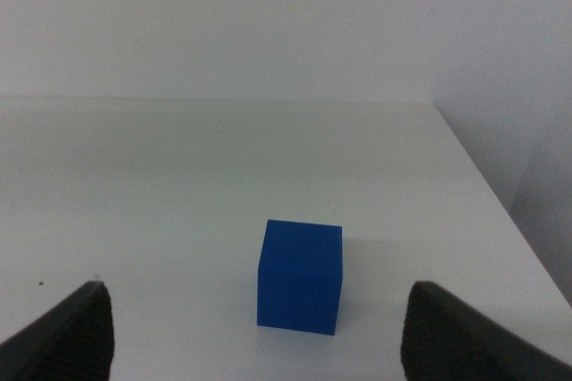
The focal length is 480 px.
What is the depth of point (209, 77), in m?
0.623
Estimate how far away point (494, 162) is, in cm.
66.1
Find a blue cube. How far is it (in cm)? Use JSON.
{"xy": [299, 276], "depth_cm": 27.7}
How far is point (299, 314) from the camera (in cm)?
29.7
